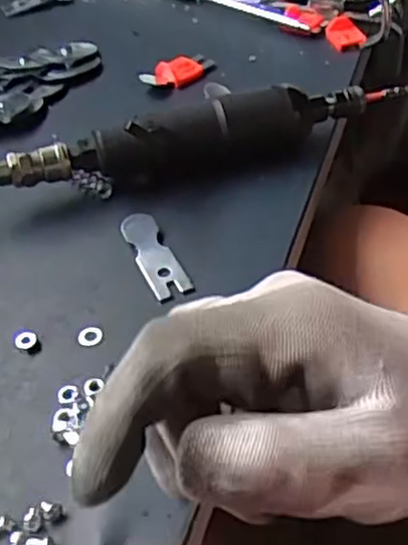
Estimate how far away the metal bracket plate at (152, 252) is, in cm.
39.5
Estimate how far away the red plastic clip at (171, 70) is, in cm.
54.0
